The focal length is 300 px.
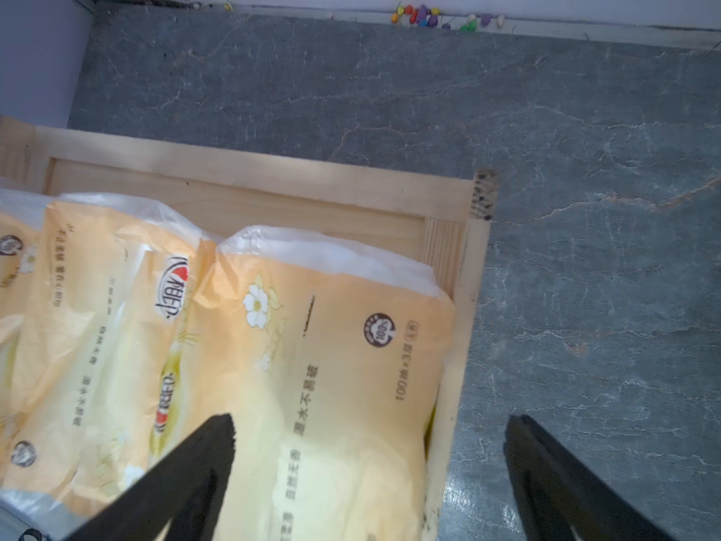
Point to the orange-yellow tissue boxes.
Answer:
[329, 337]

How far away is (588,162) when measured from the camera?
31.4 centimetres

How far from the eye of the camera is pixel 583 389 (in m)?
0.307

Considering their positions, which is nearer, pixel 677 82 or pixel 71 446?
pixel 71 446

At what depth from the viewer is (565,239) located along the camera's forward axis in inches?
12.43

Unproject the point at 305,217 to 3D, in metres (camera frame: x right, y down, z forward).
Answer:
(-0.028, -0.026, 0.157)

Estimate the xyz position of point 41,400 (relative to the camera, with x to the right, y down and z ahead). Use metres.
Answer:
(-0.144, 0.055, 0.140)

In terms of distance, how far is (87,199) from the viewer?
0.488 ft

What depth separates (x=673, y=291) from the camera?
29.2cm

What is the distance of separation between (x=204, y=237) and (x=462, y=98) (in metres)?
0.329

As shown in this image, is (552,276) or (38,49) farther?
(38,49)

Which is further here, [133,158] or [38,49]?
[38,49]

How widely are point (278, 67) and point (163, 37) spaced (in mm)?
204

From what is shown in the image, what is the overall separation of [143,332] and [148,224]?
0.149 feet

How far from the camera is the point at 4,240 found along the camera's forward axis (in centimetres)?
14.7

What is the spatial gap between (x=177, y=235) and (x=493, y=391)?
32.5 centimetres

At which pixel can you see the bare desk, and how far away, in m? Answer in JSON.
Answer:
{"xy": [633, 281], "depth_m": 0.300}

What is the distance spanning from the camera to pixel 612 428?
0.986ft

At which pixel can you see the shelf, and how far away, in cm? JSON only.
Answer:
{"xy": [259, 187], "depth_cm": 16.4}

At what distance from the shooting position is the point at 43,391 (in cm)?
14.0
